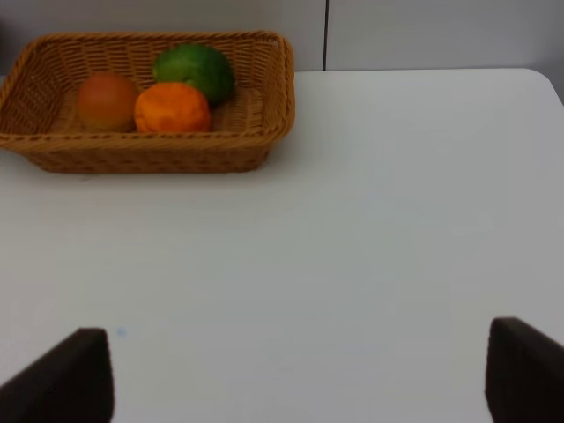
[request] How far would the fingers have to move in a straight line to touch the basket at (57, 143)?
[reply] 436 mm.
